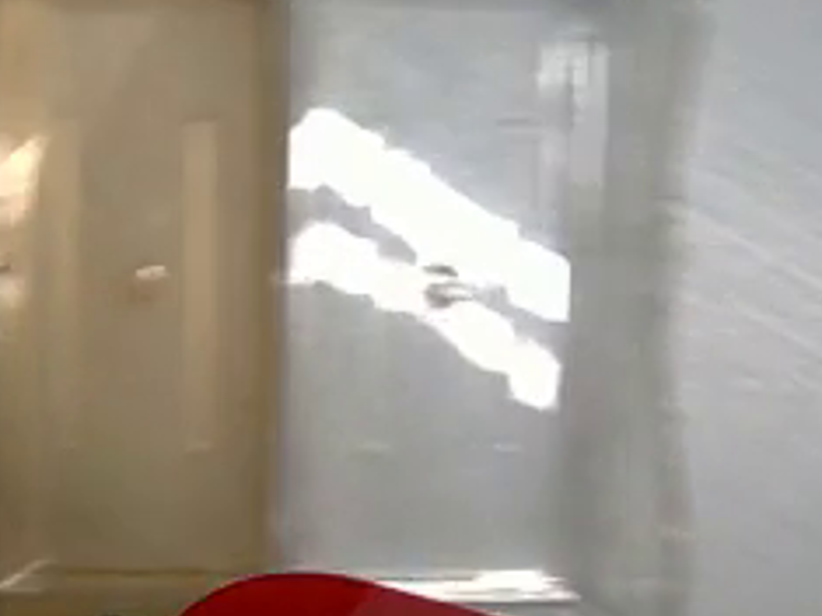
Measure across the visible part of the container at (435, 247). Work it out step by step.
True size: about 9.0 cm
Edges: (288, 242), (669, 255)
Size in pixels = sqrt((669 - 288)^2 + (255 - 242)^2) = 381 px
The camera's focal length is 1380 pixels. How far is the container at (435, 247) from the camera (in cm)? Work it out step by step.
Distance from the camera = focal length * true size / size in pixels = 1380 * 9.0 / 381 = 32.6 cm
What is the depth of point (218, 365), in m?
0.329
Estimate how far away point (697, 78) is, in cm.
32.1
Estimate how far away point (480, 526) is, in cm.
33.2
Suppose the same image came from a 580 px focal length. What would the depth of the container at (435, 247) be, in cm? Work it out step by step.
Distance from the camera = focal length * true size / size in pixels = 580 * 9.0 / 381 = 13.7 cm
